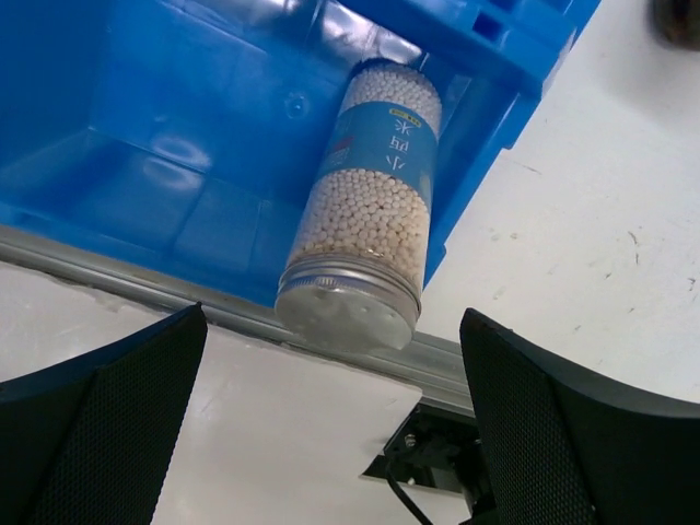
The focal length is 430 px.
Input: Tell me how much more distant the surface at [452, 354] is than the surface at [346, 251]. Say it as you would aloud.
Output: Twenty-two centimetres.
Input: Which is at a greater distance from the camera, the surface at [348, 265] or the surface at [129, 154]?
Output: The surface at [129, 154].
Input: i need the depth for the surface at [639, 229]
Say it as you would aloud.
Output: Thirty-four centimetres.
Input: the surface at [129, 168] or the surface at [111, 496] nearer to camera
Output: The surface at [111, 496].
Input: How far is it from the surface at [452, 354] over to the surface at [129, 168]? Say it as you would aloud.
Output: Twenty-nine centimetres.
